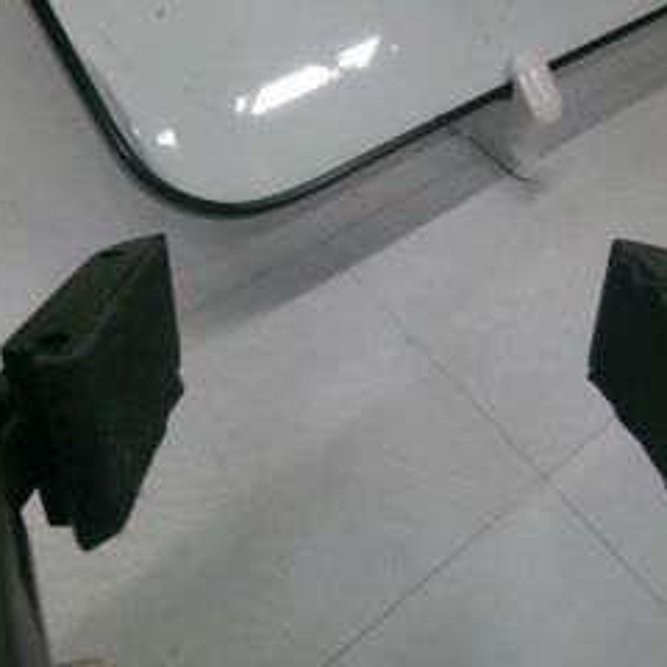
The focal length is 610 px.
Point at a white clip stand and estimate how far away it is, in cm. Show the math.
Location: (507, 126)
Endpoints: (490, 154), (554, 80)
Span in pixels = sqrt((554 - 490)^2 + (154 - 80)^2) = 98 px
Real span: about 3.0 cm
Distance from the camera = focal length * real span / span in pixels = 610 * 3.0 / 98 = 18.7 cm
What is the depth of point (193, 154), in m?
0.142
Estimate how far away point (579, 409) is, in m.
0.157
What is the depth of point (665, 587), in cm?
13.4
